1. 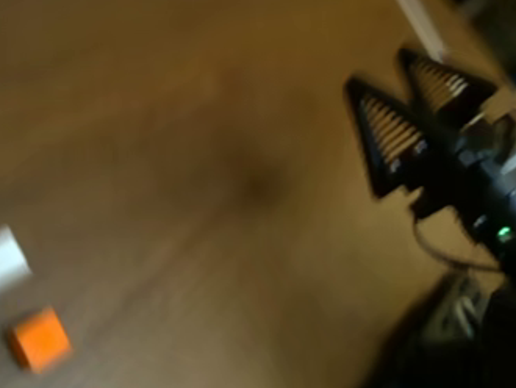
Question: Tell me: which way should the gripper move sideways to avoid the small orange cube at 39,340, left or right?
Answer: right

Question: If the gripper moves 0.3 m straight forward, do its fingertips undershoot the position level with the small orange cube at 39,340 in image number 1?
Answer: no

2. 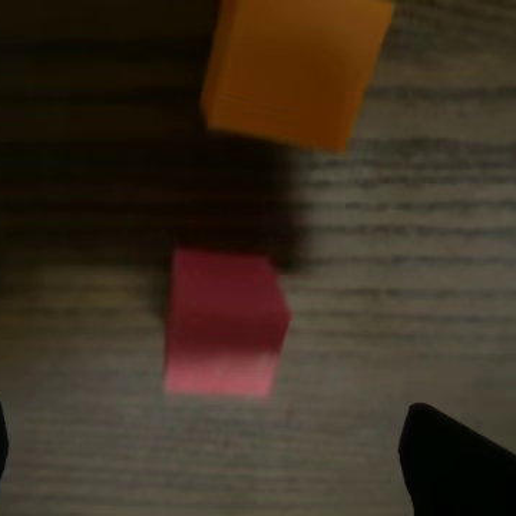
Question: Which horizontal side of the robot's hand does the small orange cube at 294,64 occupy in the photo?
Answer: right

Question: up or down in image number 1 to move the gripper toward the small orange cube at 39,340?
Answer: down

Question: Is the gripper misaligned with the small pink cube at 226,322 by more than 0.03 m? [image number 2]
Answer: no

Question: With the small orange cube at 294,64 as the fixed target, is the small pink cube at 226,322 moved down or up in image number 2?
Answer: up

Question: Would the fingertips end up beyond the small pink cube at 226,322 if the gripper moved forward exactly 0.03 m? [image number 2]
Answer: yes

